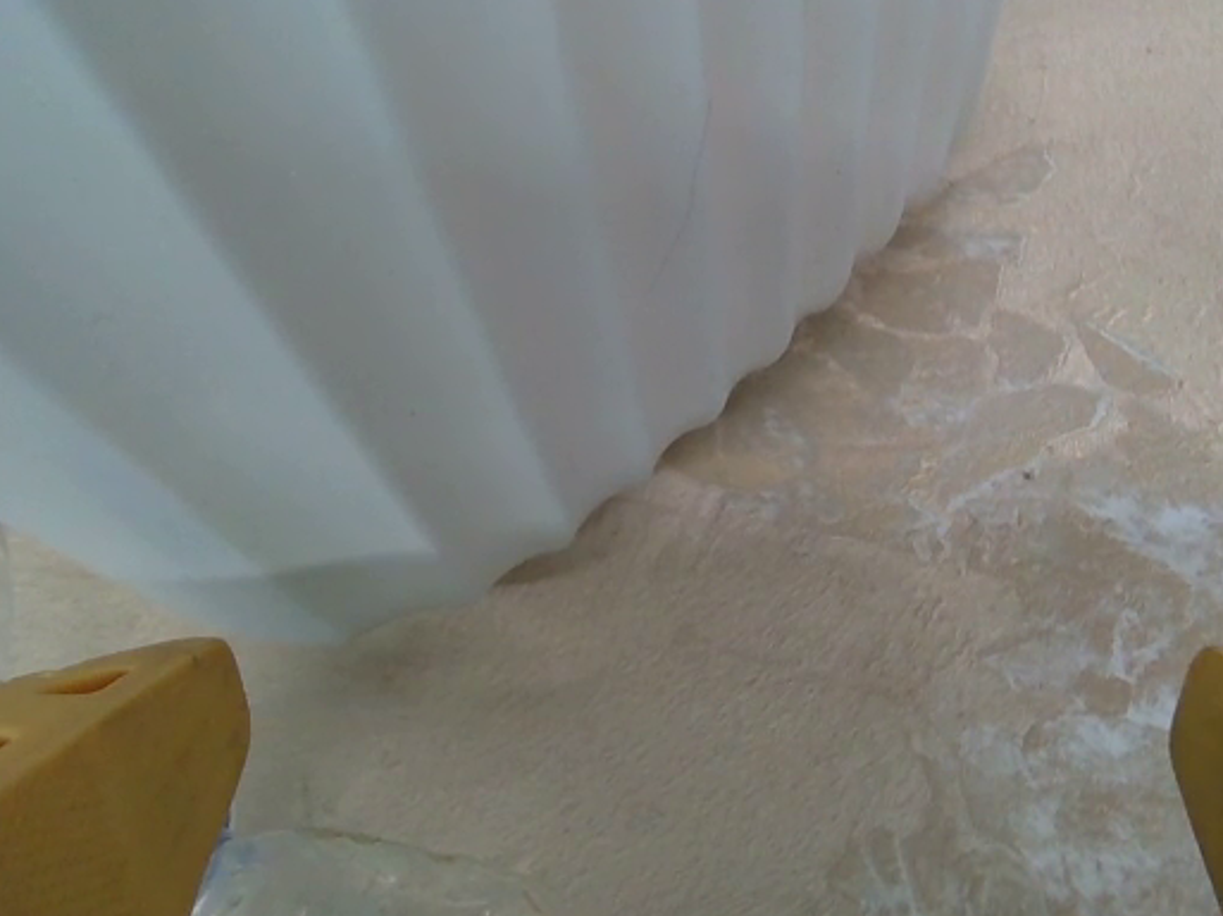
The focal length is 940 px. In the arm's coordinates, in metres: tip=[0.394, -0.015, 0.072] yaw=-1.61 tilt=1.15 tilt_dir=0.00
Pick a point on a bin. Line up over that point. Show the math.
Bin: pixel (420, 144)
Going straight down, the gripper lands at: (742, 825)
Error right in the image ~ -0.021 m
Error up in the image ~ 0.031 m
Image right, in the arm's axes = (cos(yaw), sin(yaw)) = (cos(-1.61), sin(-1.61)) = (-0.039, -0.999)
Image up, in the arm's axes = (-sin(yaw), cos(yaw)) = (0.999, -0.039)
Move = error right * image right + error up * image up = -0.021 * (-0.039, -0.999) + 0.031 * (0.999, -0.039) = (0.032, 0.020) m
Target = tip + move = (0.394, -0.015) + (0.032, 0.020) = (0.426, 0.005) m
Distance to move = sqrt(0.032**2 + 0.020**2) = 0.038 m
Lined up already (within 0.02 m)? 0.038 >= 0.02, so no
